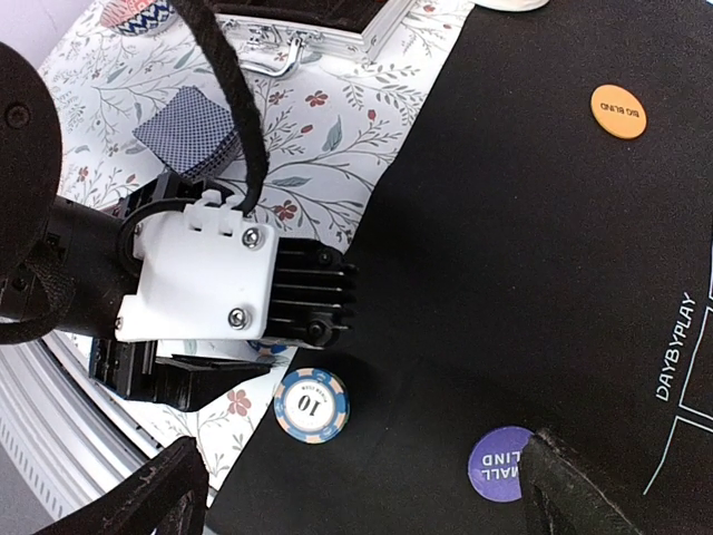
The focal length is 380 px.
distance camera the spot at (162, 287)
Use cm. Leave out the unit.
12.1

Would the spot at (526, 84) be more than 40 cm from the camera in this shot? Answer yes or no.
no

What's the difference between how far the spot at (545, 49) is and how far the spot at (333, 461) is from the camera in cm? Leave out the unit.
4.8

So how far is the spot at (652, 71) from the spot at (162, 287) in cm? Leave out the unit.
38.3

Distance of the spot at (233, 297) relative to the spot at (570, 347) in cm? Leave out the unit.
18.9

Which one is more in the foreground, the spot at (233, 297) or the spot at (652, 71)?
spot at (233, 297)

